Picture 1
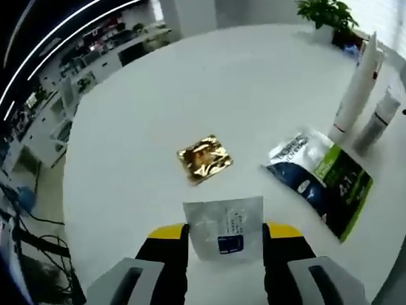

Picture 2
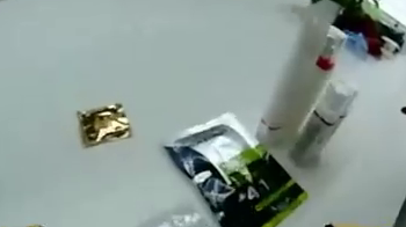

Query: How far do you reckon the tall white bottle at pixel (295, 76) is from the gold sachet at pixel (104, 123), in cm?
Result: ~23.5 cm
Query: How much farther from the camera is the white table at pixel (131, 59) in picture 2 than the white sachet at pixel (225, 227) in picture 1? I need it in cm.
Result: 30.3 cm
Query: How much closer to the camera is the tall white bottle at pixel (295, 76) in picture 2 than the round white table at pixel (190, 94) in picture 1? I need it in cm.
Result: 8.7 cm
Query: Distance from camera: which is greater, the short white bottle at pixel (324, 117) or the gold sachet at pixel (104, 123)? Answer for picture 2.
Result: the gold sachet
